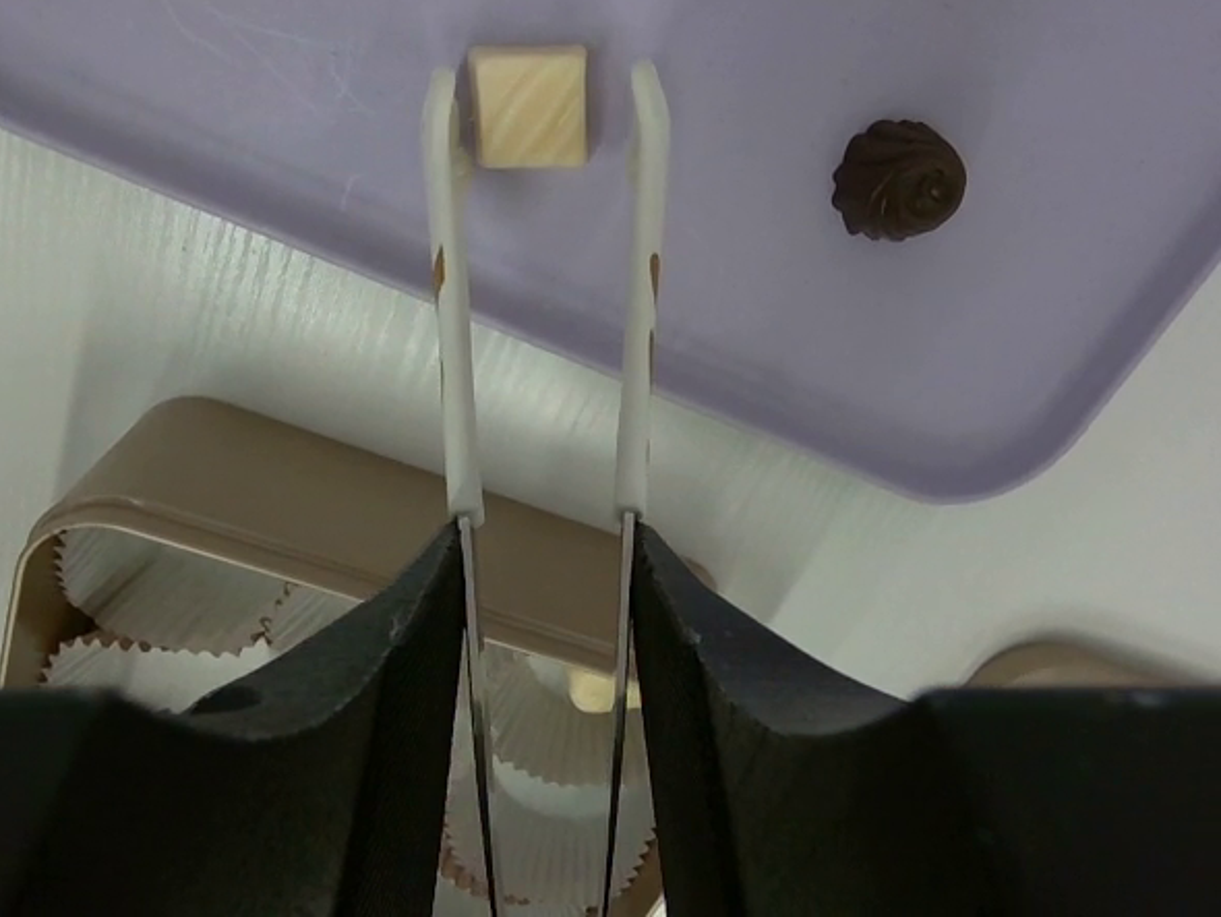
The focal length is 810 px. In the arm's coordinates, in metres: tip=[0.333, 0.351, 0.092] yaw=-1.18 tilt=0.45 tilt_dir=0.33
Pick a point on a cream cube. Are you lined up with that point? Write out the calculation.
Cream cube: at (528, 90)
Going straight down, the gripper lands at: (537, 380)
Offset right in the image ≈ -0.001 m
Offset up in the image ≈ 0.074 m
Image right, in the arm's axes = (cos(yaw), sin(yaw)) = (cos(-1.18), sin(-1.18)) = (0.381, -0.925)
Image up, in the arm's axes = (-sin(yaw), cos(yaw)) = (0.925, 0.381)
Move = offset right × image right + offset up × image up = -0.001 × (0.381, -0.925) + 0.074 × (0.925, 0.381) = (0.068, 0.029) m
Goal = tip + move = (0.333, 0.351) + (0.068, 0.029) = (0.401, 0.380) m
Distance to move = √(0.068² + 0.029²) = 0.074 m
Lined up (within 0.02 m)? 0.074 ≥ 0.02, so no
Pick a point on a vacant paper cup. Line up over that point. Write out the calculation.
Vacant paper cup: at (160, 679)
Going straight down, the gripper lands at: (537, 380)
Offset right in the image ≈ -0.124 m
Offset up in the image ≈ -0.101 m
Image right, in the arm's axes = (cos(yaw), sin(yaw)) = (cos(-1.18), sin(-1.18)) = (0.381, -0.925)
Image up, in the arm's axes = (-sin(yaw), cos(yaw)) = (0.925, 0.381)
Move = offset right × image right + offset up × image up = -0.124 × (0.381, -0.925) + (-0.101) × (0.925, 0.381) = (-0.141, 0.076) m
Goal = tip + move = (0.333, 0.351) + (-0.141, 0.076) = (0.192, 0.427) m
Distance to move = √((-0.141)² + 0.076²) = 0.160 m
Lined up before the move (within 0.02 m)? 0.160 ≥ 0.02, so no
